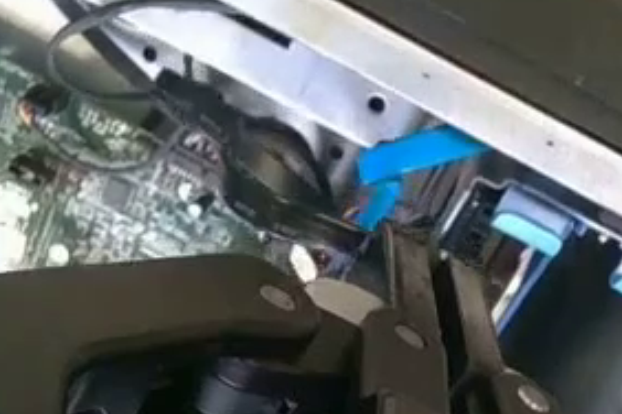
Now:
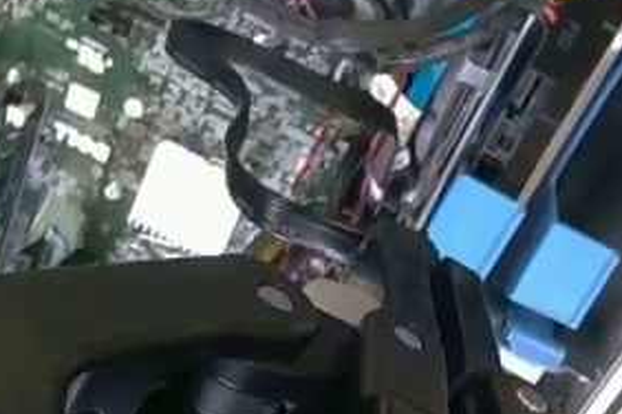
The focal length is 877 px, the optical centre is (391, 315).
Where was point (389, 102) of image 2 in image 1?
[306, 276]
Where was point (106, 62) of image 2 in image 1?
[32, 207]
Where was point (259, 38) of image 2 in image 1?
[184, 189]
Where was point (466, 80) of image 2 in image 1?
hidden
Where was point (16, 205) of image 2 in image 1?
out of view
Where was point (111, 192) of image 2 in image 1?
hidden
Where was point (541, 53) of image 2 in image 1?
hidden
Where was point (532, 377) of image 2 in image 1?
out of view
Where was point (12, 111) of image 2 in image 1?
out of view
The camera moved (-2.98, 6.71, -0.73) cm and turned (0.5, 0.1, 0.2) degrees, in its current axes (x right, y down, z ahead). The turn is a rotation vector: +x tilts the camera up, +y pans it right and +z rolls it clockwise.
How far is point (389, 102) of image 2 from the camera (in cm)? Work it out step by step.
In image 1: (306, 276)
Lens distortion: small
With the camera's turn undone = (306, 276) rotated by (-0.5, -0.1, -0.2) degrees = (304, 284)
Shift in y = 284 - 102 = 182 px
Pixels from centre = 284 - 315 = -31 px
Depth = (focal length * move down - pixels from centre * move ahead) / shift = (877 * 6.71 - (-31) * (-0.73)) / 182 = (5884.67 - 22.63) / 182 = 5862.04 / 182 = 32.2 cm
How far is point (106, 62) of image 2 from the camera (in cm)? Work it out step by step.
In image 1: (32, 207)
Lens distortion: small
With the camera's turn undone = (32, 207) rotated by (-0.5, -0.1, -0.2) degrees = (30, 216)
Shift in y = 216 - 62 = 154 px
Pixels from centre = 216 - 315 = -99 px
Depth = (focal length * move down - pixels from centre * move ahead) / shift = (877 * 6.71 - (-99) * (-0.73)) / 154 = (5884.67 - 72.27) / 154 = 5812.4 / 154 = 37.7 cm
